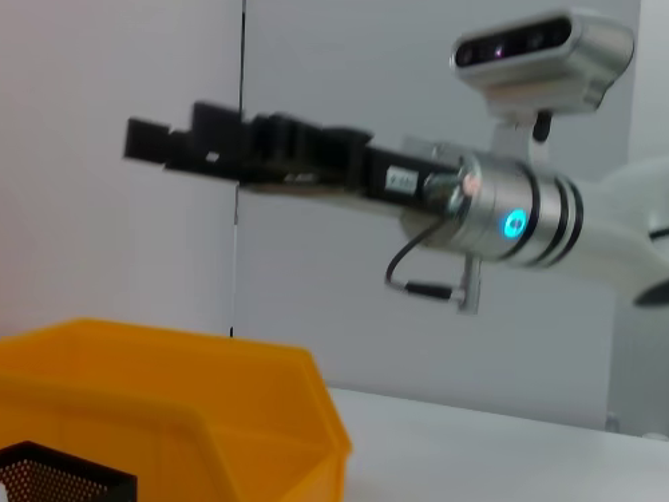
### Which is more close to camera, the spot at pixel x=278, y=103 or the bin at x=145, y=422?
The bin at x=145, y=422.

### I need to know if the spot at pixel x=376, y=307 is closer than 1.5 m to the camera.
Yes.

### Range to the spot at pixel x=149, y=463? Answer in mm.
429 mm.

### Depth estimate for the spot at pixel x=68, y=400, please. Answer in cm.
44.1 cm.

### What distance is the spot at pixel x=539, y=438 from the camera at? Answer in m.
0.748 m.

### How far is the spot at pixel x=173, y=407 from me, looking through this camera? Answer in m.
0.414 m.

